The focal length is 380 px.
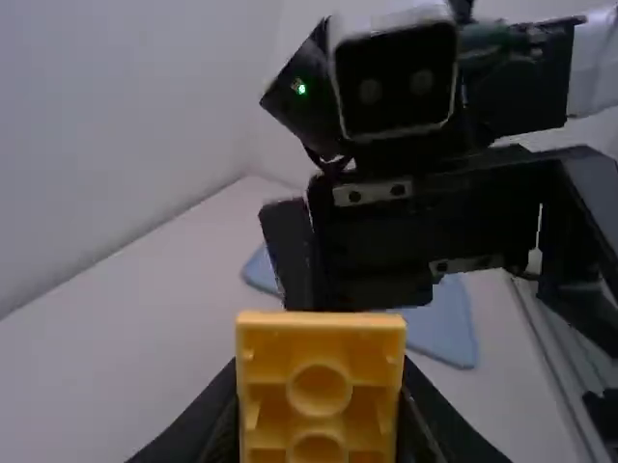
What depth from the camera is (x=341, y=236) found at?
0.569 ft

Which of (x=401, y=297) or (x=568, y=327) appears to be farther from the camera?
(x=568, y=327)

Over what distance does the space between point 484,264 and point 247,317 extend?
0.141m

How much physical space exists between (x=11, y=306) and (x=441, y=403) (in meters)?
0.530

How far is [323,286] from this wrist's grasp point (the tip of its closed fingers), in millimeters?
68

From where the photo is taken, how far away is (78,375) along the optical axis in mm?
372

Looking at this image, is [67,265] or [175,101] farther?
[175,101]

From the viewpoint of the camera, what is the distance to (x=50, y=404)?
340mm

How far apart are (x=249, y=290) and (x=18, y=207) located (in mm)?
299

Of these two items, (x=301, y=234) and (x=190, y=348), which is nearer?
(x=301, y=234)

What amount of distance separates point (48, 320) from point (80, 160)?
193 mm

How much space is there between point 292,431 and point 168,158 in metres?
0.644

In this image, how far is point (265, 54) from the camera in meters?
0.866

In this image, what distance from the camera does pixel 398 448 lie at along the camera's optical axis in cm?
7.7

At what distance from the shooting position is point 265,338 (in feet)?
0.218

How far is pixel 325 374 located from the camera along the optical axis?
0.224ft

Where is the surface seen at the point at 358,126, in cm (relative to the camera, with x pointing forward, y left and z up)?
(12.7, -1.4, 3.7)

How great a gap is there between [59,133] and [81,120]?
33 millimetres

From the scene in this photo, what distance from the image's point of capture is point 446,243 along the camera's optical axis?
0.170 m

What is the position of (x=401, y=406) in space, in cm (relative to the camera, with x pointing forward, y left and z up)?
(7.2, -1.6, -3.3)

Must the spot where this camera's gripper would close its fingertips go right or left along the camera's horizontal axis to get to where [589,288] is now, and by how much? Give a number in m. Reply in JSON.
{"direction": "right", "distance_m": 0.103}

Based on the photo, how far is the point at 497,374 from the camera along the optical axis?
0.557 m

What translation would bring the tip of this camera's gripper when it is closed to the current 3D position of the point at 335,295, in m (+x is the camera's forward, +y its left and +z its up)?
(0.084, -0.008, 0.006)

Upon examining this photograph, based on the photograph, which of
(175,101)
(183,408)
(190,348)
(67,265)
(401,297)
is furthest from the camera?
(175,101)

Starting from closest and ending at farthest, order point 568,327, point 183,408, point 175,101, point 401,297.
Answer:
1. point 401,297
2. point 183,408
3. point 175,101
4. point 568,327

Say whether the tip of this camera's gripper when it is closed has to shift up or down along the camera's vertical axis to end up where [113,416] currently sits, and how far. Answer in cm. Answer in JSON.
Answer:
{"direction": "down", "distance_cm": 13.3}

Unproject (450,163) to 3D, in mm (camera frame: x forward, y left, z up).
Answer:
(158, -56, 30)
